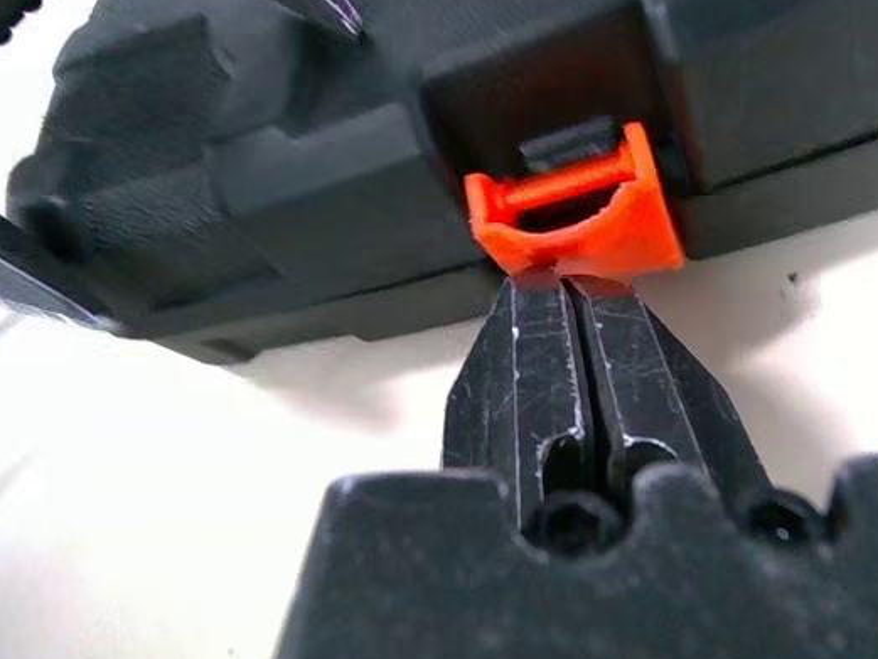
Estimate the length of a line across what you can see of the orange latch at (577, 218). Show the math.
Physical size ≈ 2.7 cm
Opposite edges: (484, 248), (661, 193)
Size in the image = √((661 - 484)² + (248 - 193)²) = 185 px
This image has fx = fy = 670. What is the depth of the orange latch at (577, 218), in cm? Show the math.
Depth = focal length · physical size / size in the image = 670 · 2.7 / 185 = 9.8 cm
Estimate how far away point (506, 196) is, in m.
0.106
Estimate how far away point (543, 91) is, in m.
0.102
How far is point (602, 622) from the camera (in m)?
0.043
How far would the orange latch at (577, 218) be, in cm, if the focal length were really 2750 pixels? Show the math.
Depth = focal length · physical size / size in the image = 2750 · 2.7 / 185 = 40.1 cm
